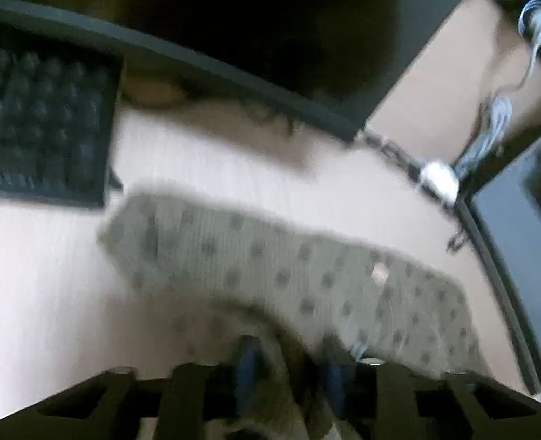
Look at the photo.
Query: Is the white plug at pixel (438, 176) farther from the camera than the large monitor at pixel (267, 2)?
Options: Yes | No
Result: Yes
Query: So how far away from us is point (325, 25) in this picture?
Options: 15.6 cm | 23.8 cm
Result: 23.8 cm
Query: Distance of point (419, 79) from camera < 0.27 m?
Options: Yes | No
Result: No
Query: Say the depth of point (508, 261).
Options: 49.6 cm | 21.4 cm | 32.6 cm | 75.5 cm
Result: 49.6 cm
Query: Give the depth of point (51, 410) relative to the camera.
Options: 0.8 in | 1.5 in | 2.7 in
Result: 2.7 in
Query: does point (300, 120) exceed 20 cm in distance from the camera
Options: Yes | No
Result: Yes
